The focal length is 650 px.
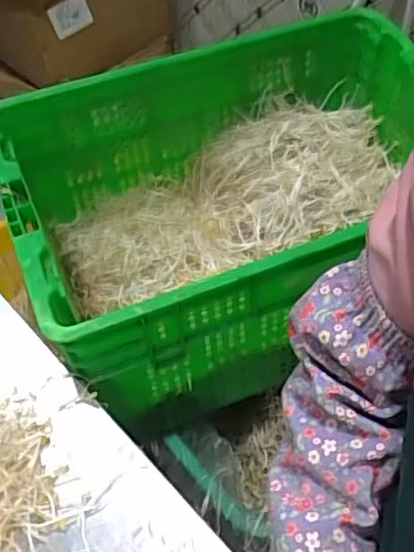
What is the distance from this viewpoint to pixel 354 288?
0.40 metres

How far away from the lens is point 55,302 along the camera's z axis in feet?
2.19

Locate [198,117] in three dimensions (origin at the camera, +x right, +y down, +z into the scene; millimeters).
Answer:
(-11, -240, 998)

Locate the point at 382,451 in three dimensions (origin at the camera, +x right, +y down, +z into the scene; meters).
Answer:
(0.110, 0.109, 0.392)

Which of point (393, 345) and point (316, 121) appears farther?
point (316, 121)

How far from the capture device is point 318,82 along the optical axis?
39.83 inches

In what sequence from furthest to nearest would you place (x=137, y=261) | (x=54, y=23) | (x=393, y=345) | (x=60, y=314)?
1. (x=54, y=23)
2. (x=137, y=261)
3. (x=60, y=314)
4. (x=393, y=345)

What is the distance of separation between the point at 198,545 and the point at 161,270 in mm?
430

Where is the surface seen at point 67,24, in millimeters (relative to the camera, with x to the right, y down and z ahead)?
(-356, -650, 1744)

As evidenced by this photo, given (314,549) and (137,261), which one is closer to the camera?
(314,549)

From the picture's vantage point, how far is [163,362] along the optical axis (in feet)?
2.46

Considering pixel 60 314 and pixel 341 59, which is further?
pixel 341 59

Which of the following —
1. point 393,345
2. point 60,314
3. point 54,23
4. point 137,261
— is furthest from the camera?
point 54,23

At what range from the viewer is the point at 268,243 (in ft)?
3.12

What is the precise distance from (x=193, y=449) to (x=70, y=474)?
0.29m

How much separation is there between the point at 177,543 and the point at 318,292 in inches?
11.97

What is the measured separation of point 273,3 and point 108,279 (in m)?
1.05

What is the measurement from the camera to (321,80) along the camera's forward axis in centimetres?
101.4

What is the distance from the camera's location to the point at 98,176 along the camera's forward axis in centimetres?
99.9

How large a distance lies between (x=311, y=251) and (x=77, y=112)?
417 millimetres

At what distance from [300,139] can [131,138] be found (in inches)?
9.90

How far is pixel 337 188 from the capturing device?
3.165 feet

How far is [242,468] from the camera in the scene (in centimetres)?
103.4
